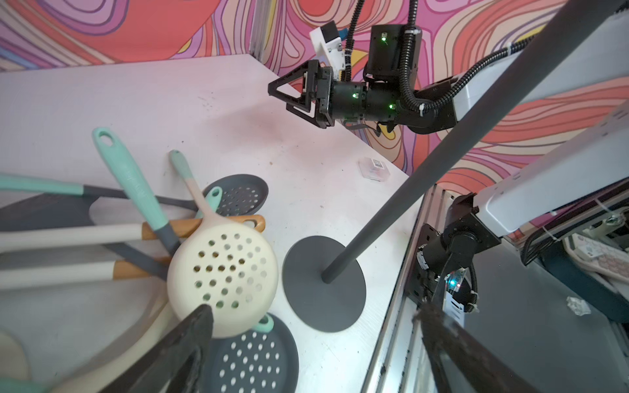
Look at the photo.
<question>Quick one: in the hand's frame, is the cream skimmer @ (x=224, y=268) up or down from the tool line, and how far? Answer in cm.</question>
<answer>Down: 6.5 centimeters</answer>
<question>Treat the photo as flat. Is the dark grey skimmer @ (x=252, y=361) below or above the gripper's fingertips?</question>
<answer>Below</answer>
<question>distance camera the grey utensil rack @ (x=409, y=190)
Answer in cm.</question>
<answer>19.4 centimeters</answer>
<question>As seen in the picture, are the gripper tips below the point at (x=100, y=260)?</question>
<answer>Yes</answer>
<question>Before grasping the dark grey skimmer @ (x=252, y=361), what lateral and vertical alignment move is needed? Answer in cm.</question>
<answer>Left: 7.2 centimeters / down: 18.4 centimeters</answer>
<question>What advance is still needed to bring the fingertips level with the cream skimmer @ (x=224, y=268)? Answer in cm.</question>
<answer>9.2 centimeters</answer>
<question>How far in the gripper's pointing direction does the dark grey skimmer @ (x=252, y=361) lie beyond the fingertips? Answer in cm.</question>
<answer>8.0 centimeters</answer>
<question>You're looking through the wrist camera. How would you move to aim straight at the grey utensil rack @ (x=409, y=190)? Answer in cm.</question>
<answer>Right: 8.2 centimeters / up: 0.2 centimeters</answer>
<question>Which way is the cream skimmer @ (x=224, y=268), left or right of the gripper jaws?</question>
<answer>Left</answer>
